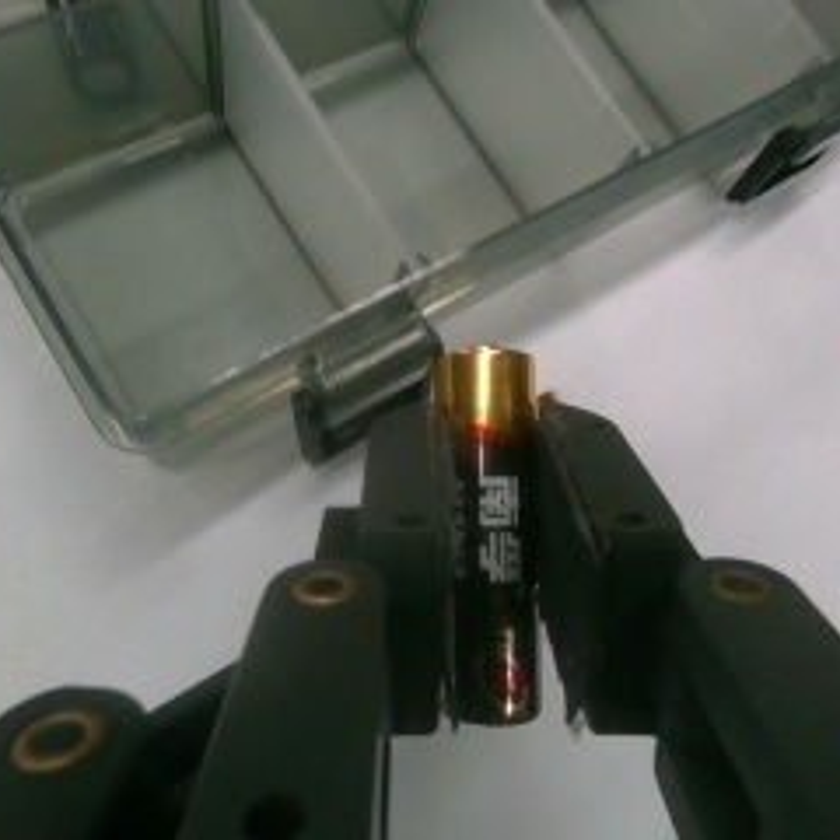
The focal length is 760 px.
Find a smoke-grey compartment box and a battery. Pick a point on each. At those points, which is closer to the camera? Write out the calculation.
Smoke-grey compartment box: pixel (260, 169), depth: about 15.4 cm
Battery: pixel (481, 390), depth: about 9.3 cm
Depths: 9.3 < 15.4
Closer to the camera: battery
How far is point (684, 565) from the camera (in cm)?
7.4
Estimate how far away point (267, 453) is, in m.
0.147
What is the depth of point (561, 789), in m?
0.144
